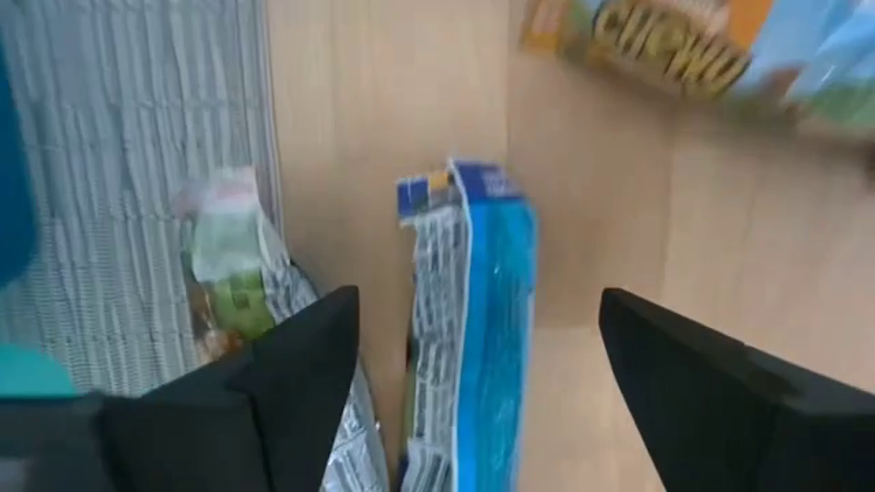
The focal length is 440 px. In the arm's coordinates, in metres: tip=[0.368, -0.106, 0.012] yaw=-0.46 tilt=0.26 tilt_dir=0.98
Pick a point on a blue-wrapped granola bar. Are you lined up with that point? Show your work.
Blue-wrapped granola bar: at (472, 315)
Spot straight below the gripper: (478, 318)
Gap right in the picture ≈ -0.002 m
Gap up in the picture ≈ 0.002 m
Picture right, in the arm's axes = (cos(yaw), sin(yaw)) = (cos(-0.46), sin(-0.46)) = (0.896, -0.444)
Picture up, in the arm's axes = (-sin(yaw), cos(yaw)) = (0.444, 0.896)
Move = gap right * picture right + gap up * picture up = -0.002 * (0.896, -0.444) + 0.002 * (0.444, 0.896) = (-0.001, 0.003) m
Goal = tip + move = (0.368, -0.106) + (-0.001, 0.003) = (0.367, -0.103) m
Length of the move = sqrt((-0.001)^2 + 0.003^2) = 0.003 m
Lined up (within 0.02 m)? 0.003 < 0.02, so yes
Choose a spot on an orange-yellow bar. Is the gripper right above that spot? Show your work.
Orange-yellow bar: at (670, 43)
Spot straight below the gripper: (478, 318)
Gap right in the picture ≈ 0.041 m
Gap up in the picture ≈ 0.064 m
Picture right, in the arm's axes = (cos(yaw), sin(yaw)) = (cos(-0.46), sin(-0.46)) = (0.896, -0.444)
Picture up, in the arm's axes = (-sin(yaw), cos(yaw)) = (0.444, 0.896)
Move = gap right * picture right + gap up * picture up = 0.041 * (0.896, -0.444) + 0.064 * (0.444, 0.896) = (0.065, 0.039) m
Goal = tip + move = (0.368, -0.106) + (0.065, 0.039) = (0.433, -0.067) m
Length of the move = sqrt(0.065^2 + 0.039^2) = 0.076 m
Lined up (within 0.02 m)? 0.076 >= 0.02, so no
